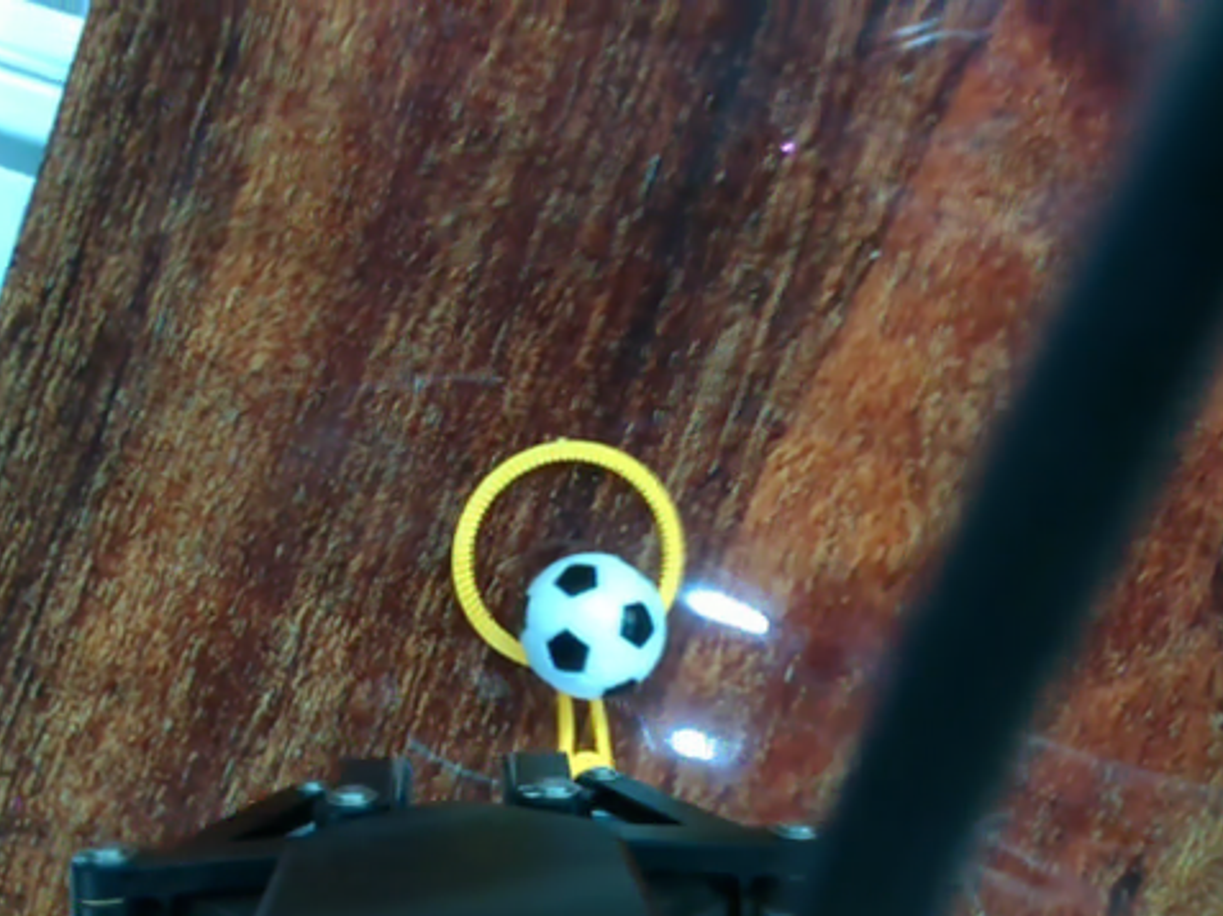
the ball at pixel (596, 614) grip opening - 3 centimeters
